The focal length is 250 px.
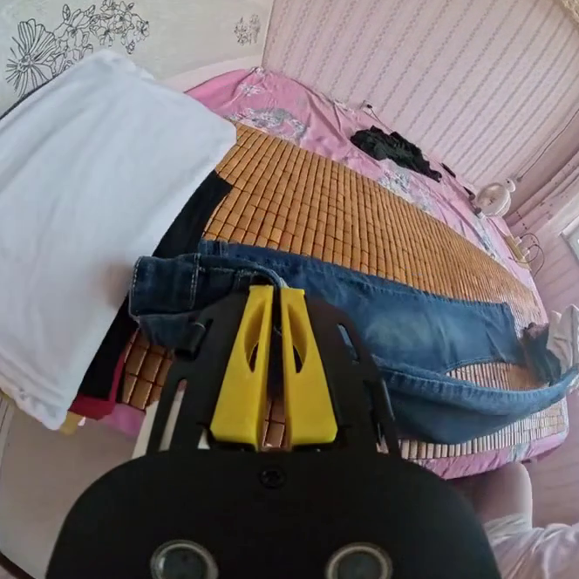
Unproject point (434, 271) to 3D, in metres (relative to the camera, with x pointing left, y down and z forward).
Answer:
(-0.474, -0.056, 0.722)

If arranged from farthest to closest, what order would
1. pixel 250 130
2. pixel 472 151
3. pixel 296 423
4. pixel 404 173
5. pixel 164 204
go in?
pixel 472 151 > pixel 404 173 > pixel 250 130 > pixel 164 204 > pixel 296 423

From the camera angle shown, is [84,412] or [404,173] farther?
[404,173]

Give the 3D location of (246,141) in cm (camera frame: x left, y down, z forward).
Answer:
(14.1, -48.8, 71.9)

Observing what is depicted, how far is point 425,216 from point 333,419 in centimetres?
106.0

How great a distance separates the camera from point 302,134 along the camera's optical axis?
90.1 cm

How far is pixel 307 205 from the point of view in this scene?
640 mm

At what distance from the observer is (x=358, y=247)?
0.625m

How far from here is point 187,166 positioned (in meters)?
0.216

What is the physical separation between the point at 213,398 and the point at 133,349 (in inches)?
13.19

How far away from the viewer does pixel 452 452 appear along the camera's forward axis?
0.413m

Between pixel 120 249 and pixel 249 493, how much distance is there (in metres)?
0.203

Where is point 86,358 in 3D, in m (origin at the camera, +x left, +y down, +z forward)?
(0.170, 0.059, 0.159)

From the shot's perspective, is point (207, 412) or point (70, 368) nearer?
point (207, 412)

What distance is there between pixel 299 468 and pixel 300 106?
1486 mm

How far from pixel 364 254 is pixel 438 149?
73.82 inches

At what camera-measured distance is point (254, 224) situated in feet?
1.760

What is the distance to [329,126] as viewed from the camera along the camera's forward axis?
42.06 inches

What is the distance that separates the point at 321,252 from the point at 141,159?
43.8cm

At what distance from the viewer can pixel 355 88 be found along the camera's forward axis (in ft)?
4.802

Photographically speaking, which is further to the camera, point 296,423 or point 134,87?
point 134,87

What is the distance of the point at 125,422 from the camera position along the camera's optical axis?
28.4 centimetres

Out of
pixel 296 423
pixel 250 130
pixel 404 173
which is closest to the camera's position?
pixel 296 423
